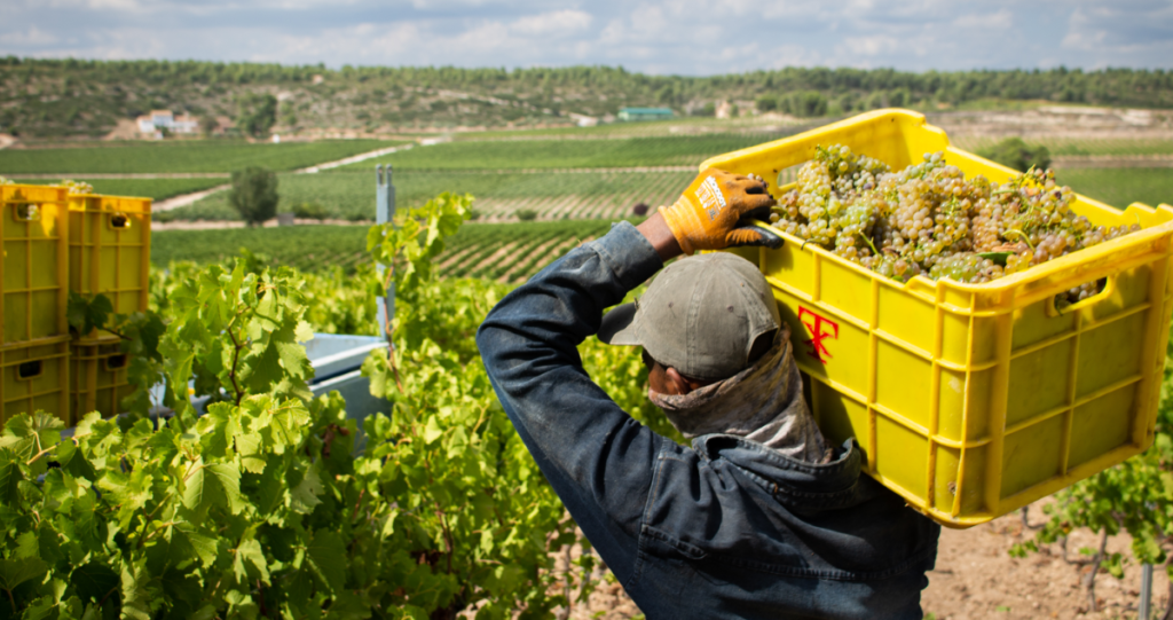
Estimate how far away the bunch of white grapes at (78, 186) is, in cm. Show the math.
Edges: (58, 184), (93, 189)
Physical size: about 13.3 cm
Apparent size = sqrt((93 - 58)^2 + (189 - 184)^2) = 35 px
Focal length: about 750 px
Depth = focal length * physical size / apparent size = 750 * 13.3 / 35 = 285.0 cm
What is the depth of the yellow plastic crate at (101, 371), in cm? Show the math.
Edges: (103, 331), (103, 416)
Physical size: about 31.6 cm
Apparent size = 416 - 331 = 85 px
Depth = focal length * physical size / apparent size = 750 * 31.6 / 85 = 278.8 cm
